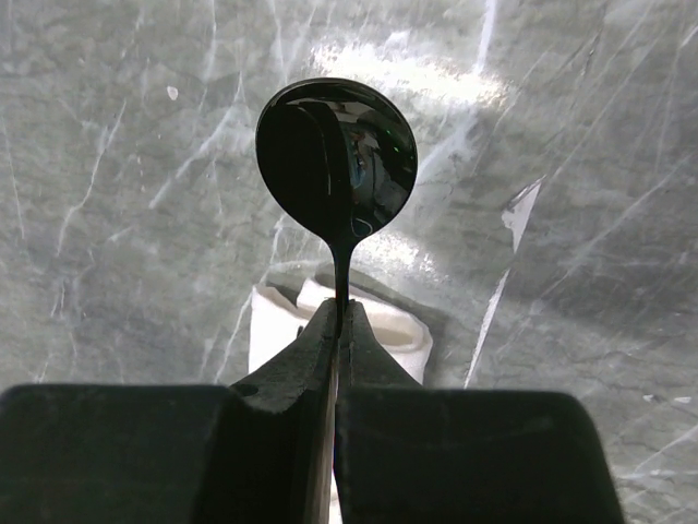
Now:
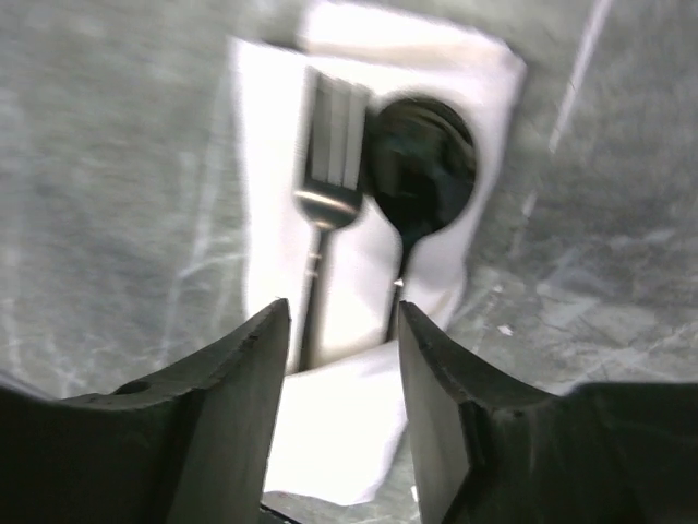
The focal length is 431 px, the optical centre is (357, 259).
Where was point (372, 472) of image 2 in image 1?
out of view
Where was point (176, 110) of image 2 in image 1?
[205, 313]
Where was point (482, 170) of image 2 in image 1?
hidden
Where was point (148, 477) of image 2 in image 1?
on the gripper
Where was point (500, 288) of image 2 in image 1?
hidden
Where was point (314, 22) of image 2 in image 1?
[310, 297]
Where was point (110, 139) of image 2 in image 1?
[150, 320]
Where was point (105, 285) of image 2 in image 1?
hidden
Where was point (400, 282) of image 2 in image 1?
hidden
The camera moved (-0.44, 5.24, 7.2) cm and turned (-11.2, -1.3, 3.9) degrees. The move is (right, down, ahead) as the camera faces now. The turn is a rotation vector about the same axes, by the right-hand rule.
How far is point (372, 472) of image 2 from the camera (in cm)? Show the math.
In image 1: out of view, so can't triangulate
Estimated depth ≈ 23.0 cm
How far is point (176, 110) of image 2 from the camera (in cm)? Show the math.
In image 1: (205, 313)
Lens distortion: small
Without the rotation = (205, 313) rotated by (11.2, 1.3, -3.9) degrees = (218, 238)
Disparity in y = 238 - 110 = 128 px
Pixels from centre = 238 - 259 = -21 px
Depth = (focal length × move down - pixels from centre × move ahead) / disparity = (431 × 5.24 - (-21) × 7.2) / 128 = (2258.44 - (-151.2)) / 128 = 2409.64 / 128 = 18.8 cm
